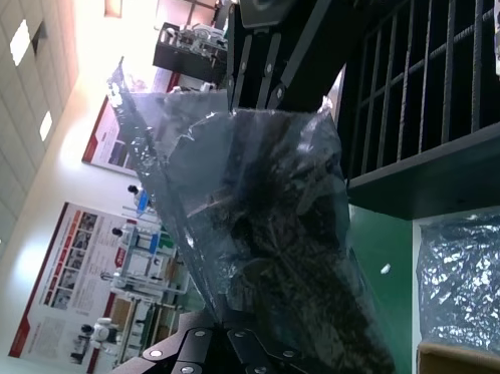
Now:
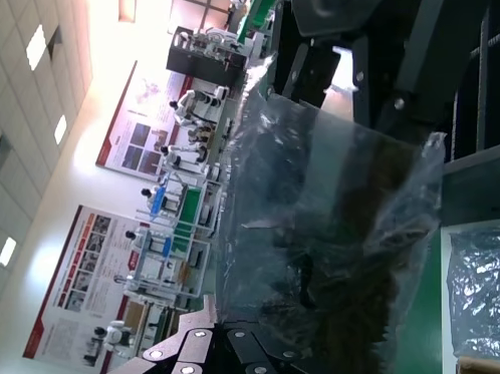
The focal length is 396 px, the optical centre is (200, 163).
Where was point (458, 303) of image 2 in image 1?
[426, 292]
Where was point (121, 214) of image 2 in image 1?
[108, 211]
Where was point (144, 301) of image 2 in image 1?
[131, 298]
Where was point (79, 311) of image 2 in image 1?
[66, 309]
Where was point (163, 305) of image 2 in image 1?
[150, 301]
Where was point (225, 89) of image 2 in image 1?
[211, 86]
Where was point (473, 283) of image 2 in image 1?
[440, 273]
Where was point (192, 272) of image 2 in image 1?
[179, 268]
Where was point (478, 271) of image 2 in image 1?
[445, 261]
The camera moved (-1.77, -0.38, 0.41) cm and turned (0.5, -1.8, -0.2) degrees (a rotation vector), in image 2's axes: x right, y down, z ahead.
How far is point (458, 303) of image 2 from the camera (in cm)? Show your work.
Same point in image 1: (426, 292)
Lens distortion: small
Corrected for the turn = (426, 292) rotated by (-0.5, 1.8, 0.2) degrees = (443, 299)
Shift in x = 443 − 458 = -15 px
Pixels from centre = 443 − 200 = 243 px
Depth = (focal length × move right − pixels from centre × move ahead) ÷ shift = (396 × (-1.77) − 243 × 0.41) ÷ (-15) = (-700.92 − 99.63) ÷ (-15) = -800.55 ÷ (-15) = 53.4 cm
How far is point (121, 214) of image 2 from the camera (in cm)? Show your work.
Same point in image 1: (108, 211)
Lens distortion: small
Corrected for the turn = (108, 211) rotated by (-0.5, 1.8, 0.2) degrees = (121, 214)
Shift in x = 121 − 121 = 0 px, too small to triangulate
Estimated depth ≈ 812.2 cm
